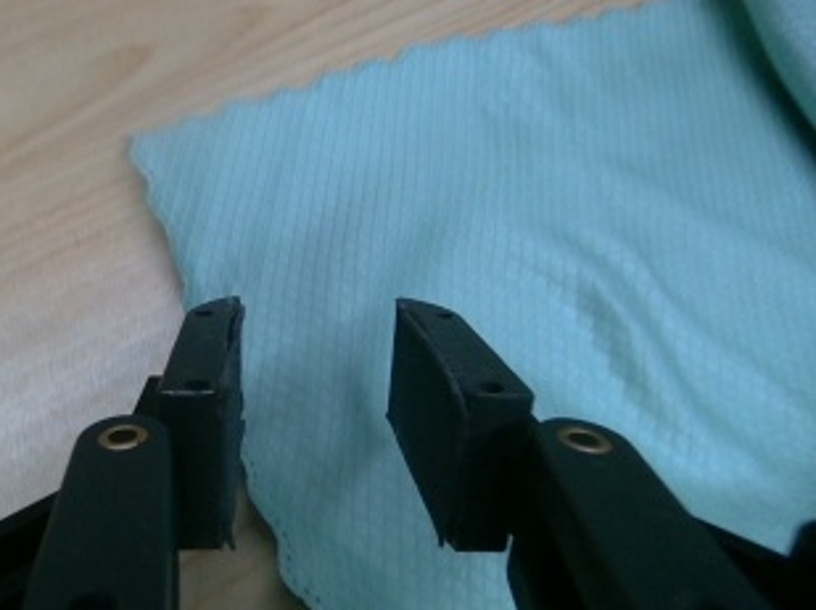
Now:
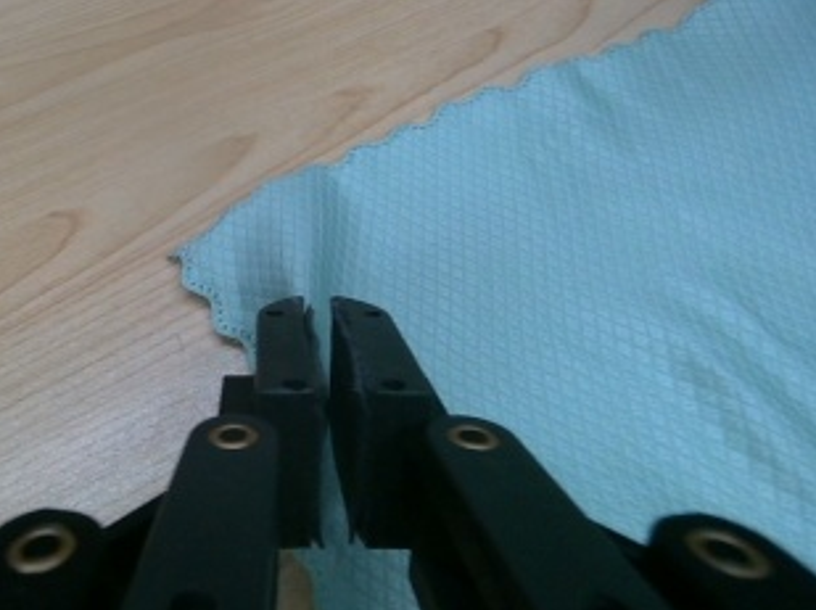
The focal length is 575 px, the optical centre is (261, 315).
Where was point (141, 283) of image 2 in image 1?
[36, 182]
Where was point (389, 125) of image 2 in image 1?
[284, 44]
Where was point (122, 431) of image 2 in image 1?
[18, 320]
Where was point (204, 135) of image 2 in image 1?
[102, 42]
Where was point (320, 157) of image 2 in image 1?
[218, 69]
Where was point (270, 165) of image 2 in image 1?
[168, 74]
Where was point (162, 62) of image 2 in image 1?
out of view
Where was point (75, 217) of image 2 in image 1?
out of view
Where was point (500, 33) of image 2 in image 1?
out of view
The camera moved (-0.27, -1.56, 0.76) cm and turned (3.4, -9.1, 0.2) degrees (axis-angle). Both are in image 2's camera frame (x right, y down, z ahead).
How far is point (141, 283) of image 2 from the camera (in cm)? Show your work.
Match in image 1: (36, 182)
Lens distortion: small
Without the rotation = (36, 182) rotated by (-3.4, 9.1, -0.2) degrees = (138, 223)
Disparity in y = 223 − 283 = -60 px
Pixels from centre = 223 − 315 = -92 px
Depth = (focal length × move down − pixels from centre × move ahead) / disparity = (575 × (-1.56) − (-92) × 0.76) / (-60) = (-897 − (-69.92)) / (-60) = -827.08 / (-60) = 13.8 cm
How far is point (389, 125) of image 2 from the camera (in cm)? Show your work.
Match in image 1: (284, 44)
Lens distortion: small
Without the rotation = (284, 44) rotated by (-3.4, 9.1, -0.2) degrees = (374, 80)
Disparity in y = 80 − 125 = -45 px
Pixels from centre = 80 − 315 = -235 px
Depth = (focal length × move down − pixels from centre × move ahead) / disparity = (575 × (-1.56) − (-235) × 0.76) / (-45) = (-897 − (-178.6)) / (-45) = -718.4 / (-45) = 16.0 cm
